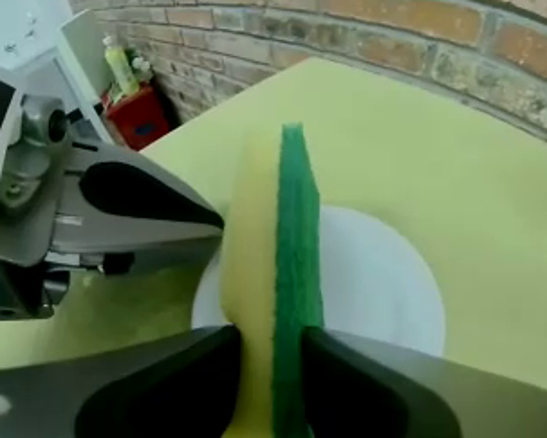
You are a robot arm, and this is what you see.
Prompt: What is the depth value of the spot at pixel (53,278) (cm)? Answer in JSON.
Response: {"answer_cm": 14.2}

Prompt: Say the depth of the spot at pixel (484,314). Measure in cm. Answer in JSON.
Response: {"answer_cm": 15.2}

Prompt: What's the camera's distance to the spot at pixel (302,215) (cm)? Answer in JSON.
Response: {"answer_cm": 12.0}

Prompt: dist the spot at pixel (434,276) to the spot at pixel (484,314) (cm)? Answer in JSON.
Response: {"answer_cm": 4.3}

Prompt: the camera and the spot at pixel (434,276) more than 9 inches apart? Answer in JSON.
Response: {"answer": false}

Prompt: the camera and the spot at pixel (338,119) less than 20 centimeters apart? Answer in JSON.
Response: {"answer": false}

